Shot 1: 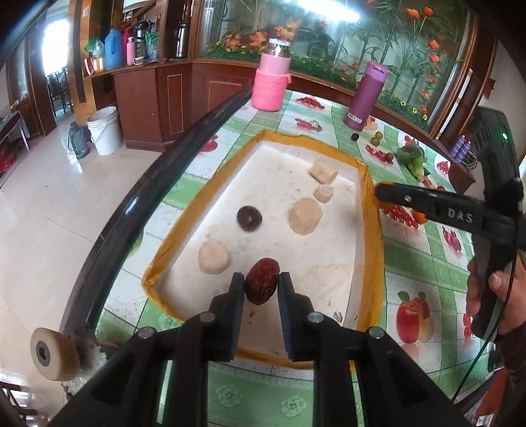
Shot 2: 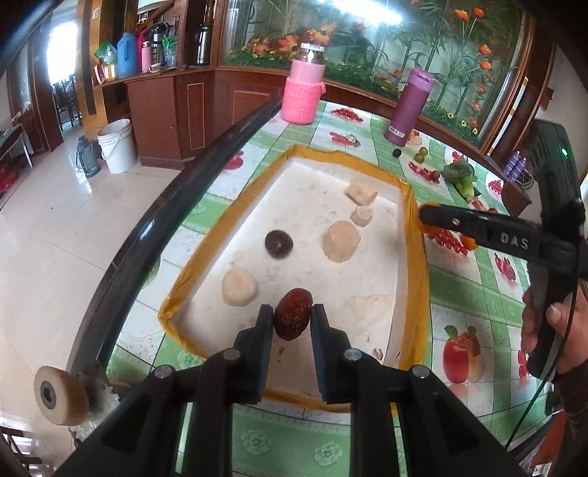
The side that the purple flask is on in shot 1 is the right.
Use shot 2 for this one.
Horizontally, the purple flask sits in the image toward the right.
